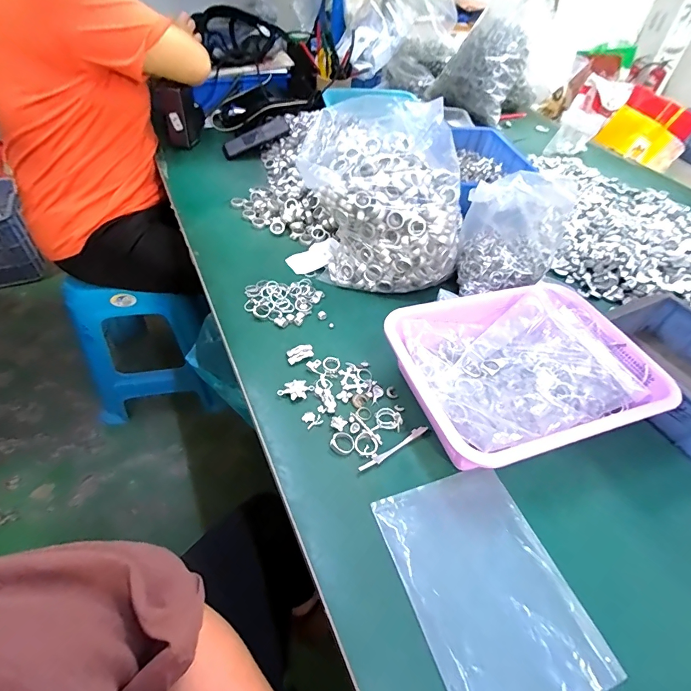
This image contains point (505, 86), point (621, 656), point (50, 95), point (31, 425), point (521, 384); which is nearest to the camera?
point (621, 656)

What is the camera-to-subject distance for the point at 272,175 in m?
0.858

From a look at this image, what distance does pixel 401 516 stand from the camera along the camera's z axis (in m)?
0.406

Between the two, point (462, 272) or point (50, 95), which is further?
point (50, 95)

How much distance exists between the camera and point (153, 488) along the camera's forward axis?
1113mm

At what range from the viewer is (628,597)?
1.239ft

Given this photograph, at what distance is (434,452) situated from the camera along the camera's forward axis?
0.464 m

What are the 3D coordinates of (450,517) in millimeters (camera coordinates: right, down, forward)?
(107, 176, 409)

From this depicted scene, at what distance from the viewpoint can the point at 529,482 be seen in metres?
0.470

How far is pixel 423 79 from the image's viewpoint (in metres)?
1.267

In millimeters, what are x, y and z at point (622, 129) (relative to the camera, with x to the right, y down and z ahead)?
(1125, -879, 1625)

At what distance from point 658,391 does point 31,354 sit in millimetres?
1660

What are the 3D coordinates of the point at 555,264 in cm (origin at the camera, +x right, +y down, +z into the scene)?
(38.9, -15.1, 73.9)

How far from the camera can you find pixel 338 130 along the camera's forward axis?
0.626 metres

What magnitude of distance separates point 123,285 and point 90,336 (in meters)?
0.199

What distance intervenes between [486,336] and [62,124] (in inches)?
33.89

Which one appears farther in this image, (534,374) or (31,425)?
(31,425)

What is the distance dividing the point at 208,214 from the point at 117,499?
83.2cm

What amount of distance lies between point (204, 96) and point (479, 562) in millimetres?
1162

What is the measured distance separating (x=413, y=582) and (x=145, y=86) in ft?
3.315

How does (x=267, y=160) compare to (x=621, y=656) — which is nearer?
(x=621, y=656)

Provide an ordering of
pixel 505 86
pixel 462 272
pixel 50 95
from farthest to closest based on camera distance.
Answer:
pixel 505 86, pixel 50 95, pixel 462 272

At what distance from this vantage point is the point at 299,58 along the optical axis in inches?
42.76
